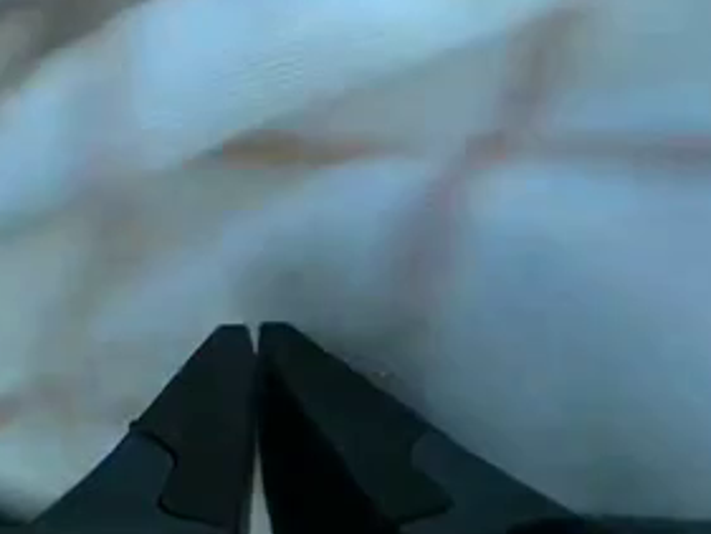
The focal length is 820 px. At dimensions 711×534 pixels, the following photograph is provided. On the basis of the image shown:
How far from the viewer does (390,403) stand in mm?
82

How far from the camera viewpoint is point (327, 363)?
0.092 m

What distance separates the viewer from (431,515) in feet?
0.206

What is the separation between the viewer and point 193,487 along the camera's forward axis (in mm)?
63

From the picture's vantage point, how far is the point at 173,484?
0.063 metres

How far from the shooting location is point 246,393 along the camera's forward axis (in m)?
0.082

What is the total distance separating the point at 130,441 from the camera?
0.227 feet
